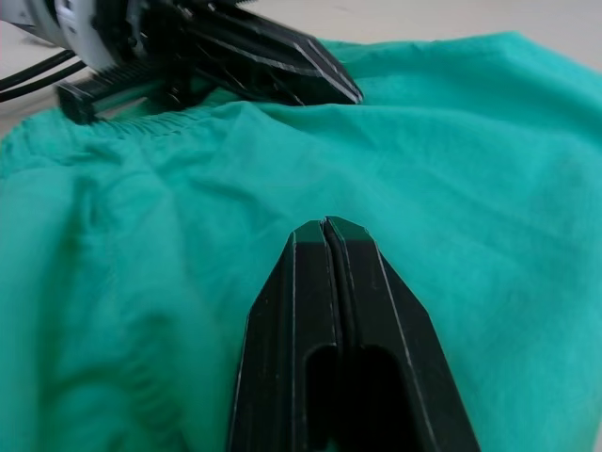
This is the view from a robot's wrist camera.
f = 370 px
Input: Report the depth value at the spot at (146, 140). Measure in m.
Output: About 0.14 m.
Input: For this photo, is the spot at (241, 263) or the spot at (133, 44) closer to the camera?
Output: The spot at (241, 263).
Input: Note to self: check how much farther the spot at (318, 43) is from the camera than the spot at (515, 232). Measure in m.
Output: About 0.03 m.
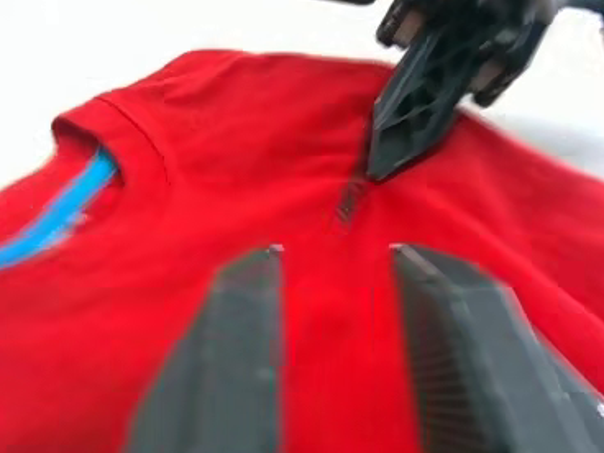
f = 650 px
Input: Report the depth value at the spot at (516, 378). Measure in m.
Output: About 0.07 m.
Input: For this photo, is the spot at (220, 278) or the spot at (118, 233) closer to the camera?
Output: The spot at (220, 278).
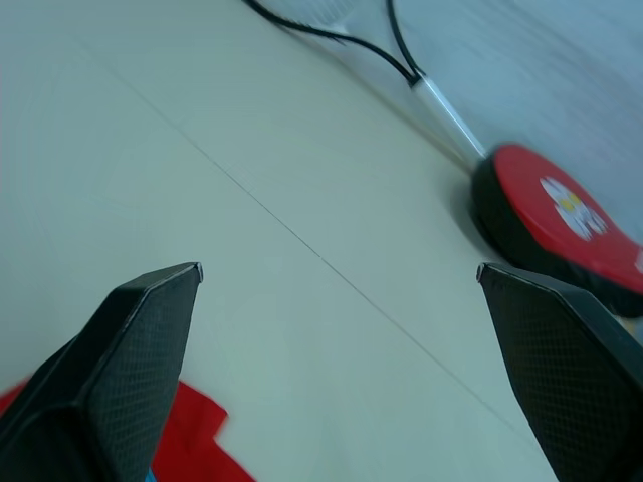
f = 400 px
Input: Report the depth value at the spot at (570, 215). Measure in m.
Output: About 0.45 m.
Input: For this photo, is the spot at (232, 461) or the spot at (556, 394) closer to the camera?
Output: The spot at (556, 394).
